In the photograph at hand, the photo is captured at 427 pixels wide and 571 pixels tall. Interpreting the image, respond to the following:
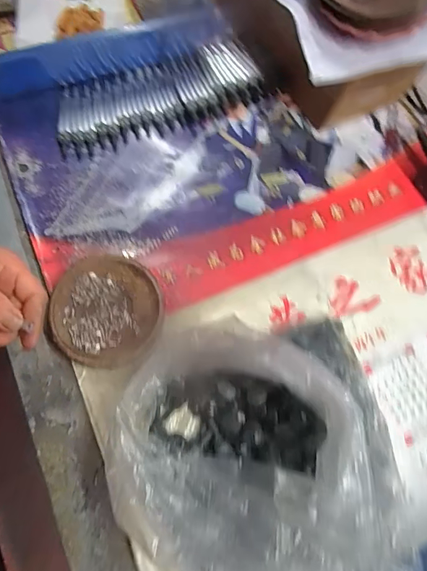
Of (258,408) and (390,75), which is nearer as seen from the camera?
(258,408)

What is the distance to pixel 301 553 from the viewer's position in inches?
12.64

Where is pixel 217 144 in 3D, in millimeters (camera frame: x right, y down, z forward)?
(4, -182, 508)

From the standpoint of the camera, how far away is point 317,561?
0.318 metres

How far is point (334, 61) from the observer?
439 mm

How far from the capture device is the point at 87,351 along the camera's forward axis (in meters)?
0.396

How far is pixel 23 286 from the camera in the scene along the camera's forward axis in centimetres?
32.1

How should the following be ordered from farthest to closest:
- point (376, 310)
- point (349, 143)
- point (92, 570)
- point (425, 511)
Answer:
point (349, 143)
point (376, 310)
point (425, 511)
point (92, 570)

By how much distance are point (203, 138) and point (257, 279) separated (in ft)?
0.634

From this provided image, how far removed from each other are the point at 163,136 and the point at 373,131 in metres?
0.277

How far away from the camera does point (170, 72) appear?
0.522 metres

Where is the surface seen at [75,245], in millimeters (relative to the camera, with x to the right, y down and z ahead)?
(-154, -46, 433)

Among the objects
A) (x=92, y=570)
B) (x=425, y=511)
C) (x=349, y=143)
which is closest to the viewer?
(x=92, y=570)

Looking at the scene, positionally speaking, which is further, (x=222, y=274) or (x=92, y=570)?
(x=222, y=274)

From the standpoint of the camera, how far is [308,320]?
45.8 cm

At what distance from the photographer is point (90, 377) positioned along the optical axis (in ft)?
1.313

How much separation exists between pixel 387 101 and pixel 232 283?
1.028ft

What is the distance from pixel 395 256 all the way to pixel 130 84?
0.394 metres

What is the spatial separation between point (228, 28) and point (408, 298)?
1.413ft

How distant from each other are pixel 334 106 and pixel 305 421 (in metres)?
0.382

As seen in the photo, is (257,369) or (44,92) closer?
(257,369)

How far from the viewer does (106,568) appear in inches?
14.44

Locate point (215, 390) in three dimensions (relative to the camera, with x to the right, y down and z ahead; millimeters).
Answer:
(-1, 97, 406)
